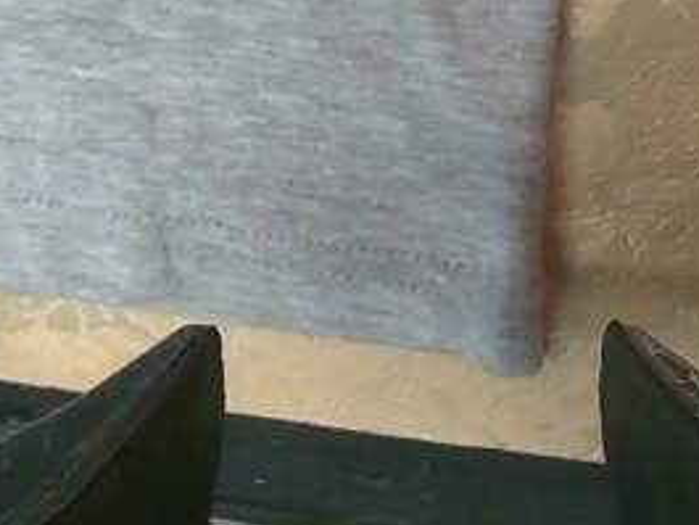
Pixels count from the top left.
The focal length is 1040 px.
<question>What is the direct line distance between the surface at (412, 9) and the surface at (349, 156)?</question>
<answer>0.031 metres</answer>
<question>What is the direct line distance between the surface at (141, 96) and the surface at (341, 267)?</question>
<answer>0.051 metres</answer>
<question>What is the direct line distance between the surface at (663, 17) and the surface at (647, 3)?</question>
<answer>0.003 metres</answer>
<question>Find the distance between the surface at (412, 9) and the camera.</question>
<answer>0.178 metres</answer>
<question>How far into the scene is the surface at (341, 267), counting from the camera?</question>
<answer>0.203 metres</answer>
